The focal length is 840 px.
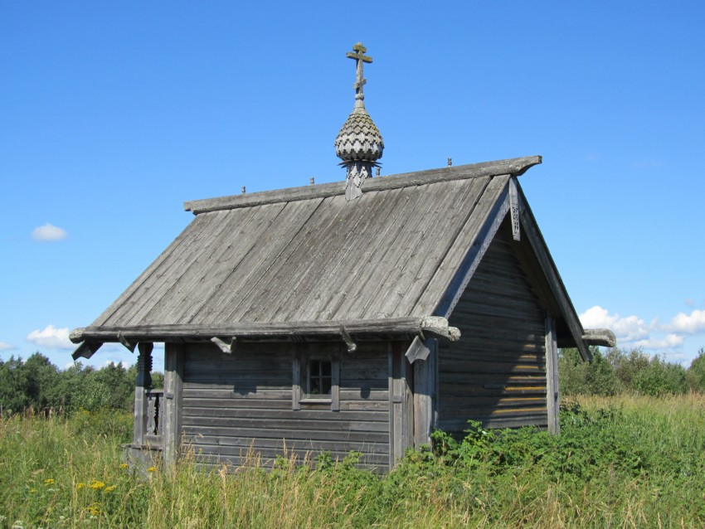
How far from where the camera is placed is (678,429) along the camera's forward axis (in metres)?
17.5

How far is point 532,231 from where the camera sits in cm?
1454

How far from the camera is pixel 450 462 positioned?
39.1 feet

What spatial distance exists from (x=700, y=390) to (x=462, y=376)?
22.9 meters

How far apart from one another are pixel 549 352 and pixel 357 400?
190 inches

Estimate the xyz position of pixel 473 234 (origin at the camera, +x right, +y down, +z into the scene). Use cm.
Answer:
(182, -46, 1270)

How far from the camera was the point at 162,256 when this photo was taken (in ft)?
55.5

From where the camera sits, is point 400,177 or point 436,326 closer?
point 436,326

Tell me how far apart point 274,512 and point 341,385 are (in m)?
4.92

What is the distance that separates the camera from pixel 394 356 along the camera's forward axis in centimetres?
1211

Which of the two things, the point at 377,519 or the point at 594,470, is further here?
the point at 594,470

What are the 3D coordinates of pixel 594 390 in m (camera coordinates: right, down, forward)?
(9.43, 4.93, 32.88)

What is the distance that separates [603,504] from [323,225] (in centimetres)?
780

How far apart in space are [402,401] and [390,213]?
3.97 metres

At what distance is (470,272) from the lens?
41.1ft

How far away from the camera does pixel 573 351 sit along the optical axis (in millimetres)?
37094

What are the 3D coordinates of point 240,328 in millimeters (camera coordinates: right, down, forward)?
(-1742, 996, 13062)

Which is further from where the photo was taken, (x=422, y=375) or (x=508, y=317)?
(x=508, y=317)

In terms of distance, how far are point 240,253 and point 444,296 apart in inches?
207

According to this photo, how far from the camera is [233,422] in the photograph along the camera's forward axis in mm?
13836

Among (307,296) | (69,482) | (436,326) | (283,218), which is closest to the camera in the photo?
(69,482)

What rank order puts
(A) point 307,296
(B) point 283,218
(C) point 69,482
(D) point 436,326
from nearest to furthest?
(C) point 69,482, (D) point 436,326, (A) point 307,296, (B) point 283,218

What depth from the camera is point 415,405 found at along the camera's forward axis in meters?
12.0
